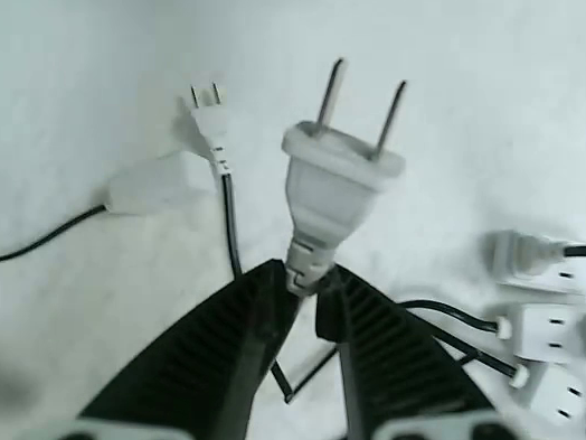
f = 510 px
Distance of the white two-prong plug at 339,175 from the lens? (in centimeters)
10.9 centimetres.
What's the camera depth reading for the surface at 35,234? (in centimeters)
29.6 centimetres.
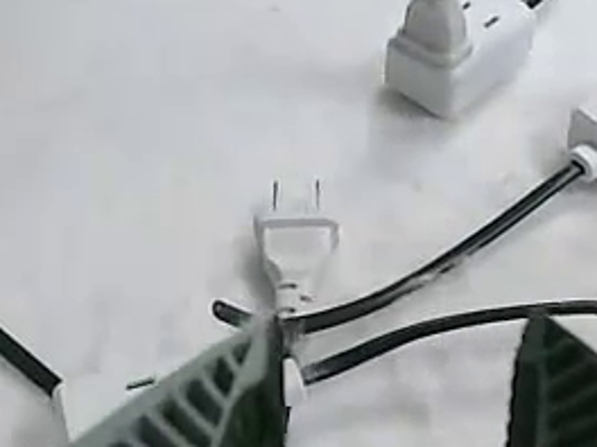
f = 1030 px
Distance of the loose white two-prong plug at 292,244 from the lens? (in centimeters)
26.0 centimetres.
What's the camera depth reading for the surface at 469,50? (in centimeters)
27.9 centimetres.
